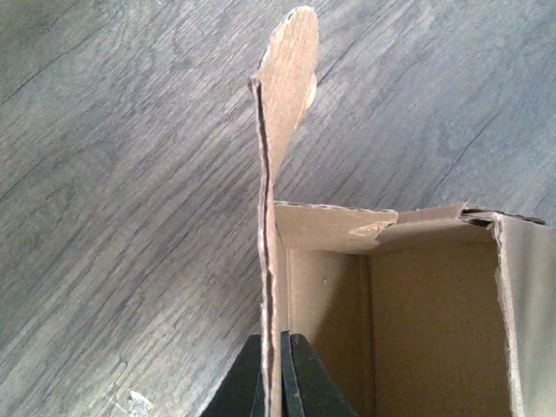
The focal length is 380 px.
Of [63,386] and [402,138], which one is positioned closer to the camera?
[63,386]

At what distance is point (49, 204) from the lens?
0.23 m

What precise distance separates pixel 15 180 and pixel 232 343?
6.47 inches

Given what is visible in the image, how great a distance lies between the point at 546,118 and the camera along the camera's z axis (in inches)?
10.40

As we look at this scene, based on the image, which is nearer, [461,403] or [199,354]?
[461,403]

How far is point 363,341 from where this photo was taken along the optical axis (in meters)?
0.21

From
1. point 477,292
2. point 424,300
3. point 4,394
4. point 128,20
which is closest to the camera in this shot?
point 477,292

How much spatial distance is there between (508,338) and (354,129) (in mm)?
166

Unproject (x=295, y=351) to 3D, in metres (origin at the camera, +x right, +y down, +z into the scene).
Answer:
(0.004, 0.030, 0.079)

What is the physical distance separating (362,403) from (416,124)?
17.7cm

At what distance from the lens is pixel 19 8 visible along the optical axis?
0.805ft

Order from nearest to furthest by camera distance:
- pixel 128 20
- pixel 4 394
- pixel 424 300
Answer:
pixel 424 300 < pixel 4 394 < pixel 128 20

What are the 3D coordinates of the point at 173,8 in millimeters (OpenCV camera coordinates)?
(-70, -134, 254)

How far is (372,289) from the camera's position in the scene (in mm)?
211

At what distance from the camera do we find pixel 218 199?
0.773 ft

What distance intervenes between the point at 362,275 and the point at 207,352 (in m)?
0.10

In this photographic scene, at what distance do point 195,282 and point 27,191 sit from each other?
0.12 meters

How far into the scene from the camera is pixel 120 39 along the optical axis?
248mm

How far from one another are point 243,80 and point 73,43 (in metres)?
0.11

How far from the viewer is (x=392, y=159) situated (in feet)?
0.82

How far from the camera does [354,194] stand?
0.798 feet

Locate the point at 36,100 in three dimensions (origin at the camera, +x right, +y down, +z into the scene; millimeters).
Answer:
(-152, -68, 236)

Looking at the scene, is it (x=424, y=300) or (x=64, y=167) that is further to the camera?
(x=64, y=167)
